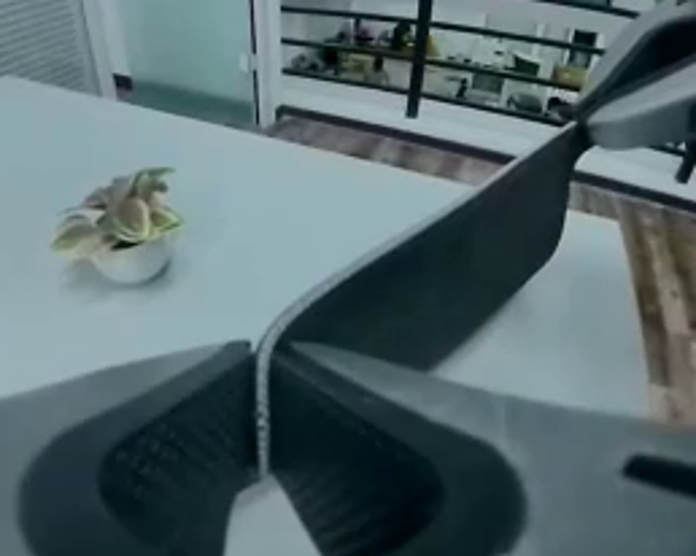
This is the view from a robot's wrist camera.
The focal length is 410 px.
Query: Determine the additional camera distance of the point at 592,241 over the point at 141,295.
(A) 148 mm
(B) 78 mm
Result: B
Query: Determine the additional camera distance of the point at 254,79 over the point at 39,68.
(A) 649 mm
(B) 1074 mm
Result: B
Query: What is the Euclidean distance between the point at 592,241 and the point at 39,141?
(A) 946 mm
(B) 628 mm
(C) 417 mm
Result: B
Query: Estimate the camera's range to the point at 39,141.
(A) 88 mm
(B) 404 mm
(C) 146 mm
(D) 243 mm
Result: B
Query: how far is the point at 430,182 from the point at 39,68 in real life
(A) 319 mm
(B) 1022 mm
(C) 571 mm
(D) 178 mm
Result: B
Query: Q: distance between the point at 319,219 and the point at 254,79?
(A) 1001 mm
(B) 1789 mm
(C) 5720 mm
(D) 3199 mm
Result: B
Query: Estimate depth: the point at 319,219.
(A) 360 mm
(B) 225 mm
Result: A
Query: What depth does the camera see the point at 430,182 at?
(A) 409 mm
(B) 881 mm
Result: A
